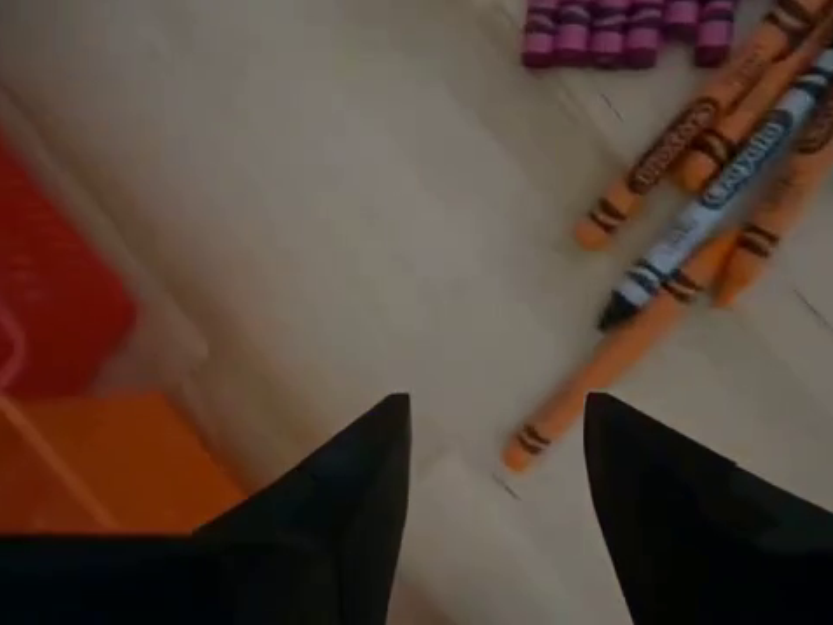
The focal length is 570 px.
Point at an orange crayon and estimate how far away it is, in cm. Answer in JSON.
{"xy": [790, 23], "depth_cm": 13.4}
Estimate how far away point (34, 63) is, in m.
0.196
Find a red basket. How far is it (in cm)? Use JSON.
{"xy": [11, 311], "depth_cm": 15.3}
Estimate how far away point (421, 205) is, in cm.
17.2
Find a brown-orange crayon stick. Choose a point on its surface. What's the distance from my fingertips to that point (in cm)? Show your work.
Where the fingertips would meet: pixel (501, 410), depth ≈ 10.9 cm
Brown-orange crayon stick: pixel (620, 351), depth ≈ 16.0 cm
Forward = object depth - fingertip depth = 16.0 - 10.9 = 5.1 cm
Right of the fingertips ≈ 3.8 cm
Down from the fingertips ≈ -0.8 cm
Total distance = √(forward² + right² + down²) = √(5.1² + 3.8² + (-0.8)²) = 6.4 cm
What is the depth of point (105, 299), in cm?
19.0
